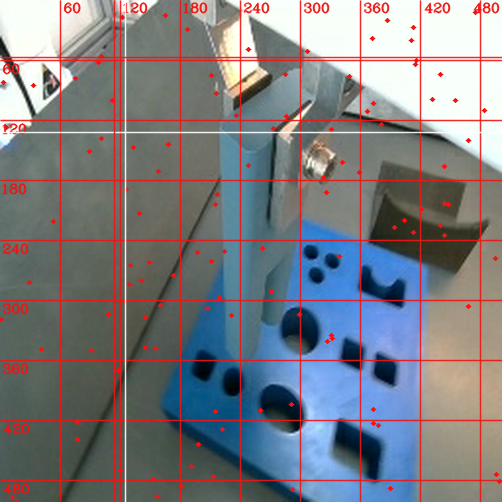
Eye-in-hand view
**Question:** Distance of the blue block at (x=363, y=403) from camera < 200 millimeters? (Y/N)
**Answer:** N.

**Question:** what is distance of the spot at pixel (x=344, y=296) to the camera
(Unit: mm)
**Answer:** 346 millimeters.

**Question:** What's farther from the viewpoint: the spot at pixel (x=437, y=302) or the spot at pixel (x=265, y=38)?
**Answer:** The spot at pixel (x=265, y=38).

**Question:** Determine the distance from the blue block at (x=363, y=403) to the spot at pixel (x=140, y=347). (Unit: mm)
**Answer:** 258 millimeters.

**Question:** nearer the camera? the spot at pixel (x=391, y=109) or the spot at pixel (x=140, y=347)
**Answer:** The spot at pixel (x=140, y=347).

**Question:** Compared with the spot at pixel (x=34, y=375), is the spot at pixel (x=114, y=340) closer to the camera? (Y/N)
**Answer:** N.

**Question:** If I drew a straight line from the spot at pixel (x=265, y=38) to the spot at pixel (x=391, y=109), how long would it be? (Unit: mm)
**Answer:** 266 millimeters.

